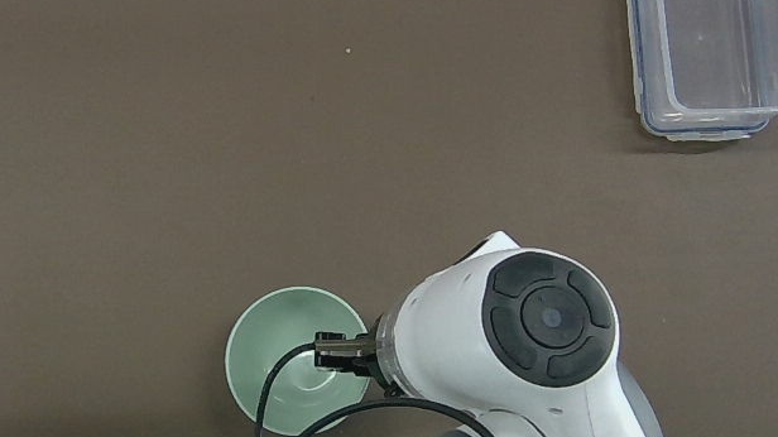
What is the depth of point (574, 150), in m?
0.876
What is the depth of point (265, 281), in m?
0.859
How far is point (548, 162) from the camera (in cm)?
87.7
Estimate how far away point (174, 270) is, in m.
0.864
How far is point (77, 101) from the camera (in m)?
0.882
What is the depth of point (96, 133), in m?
0.880
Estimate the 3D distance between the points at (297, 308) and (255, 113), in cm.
21.1
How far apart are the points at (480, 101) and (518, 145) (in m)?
0.059
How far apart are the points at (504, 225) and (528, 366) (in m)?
0.479
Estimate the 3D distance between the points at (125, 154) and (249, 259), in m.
0.166
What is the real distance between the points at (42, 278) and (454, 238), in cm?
41.2
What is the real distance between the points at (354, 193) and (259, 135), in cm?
11.3
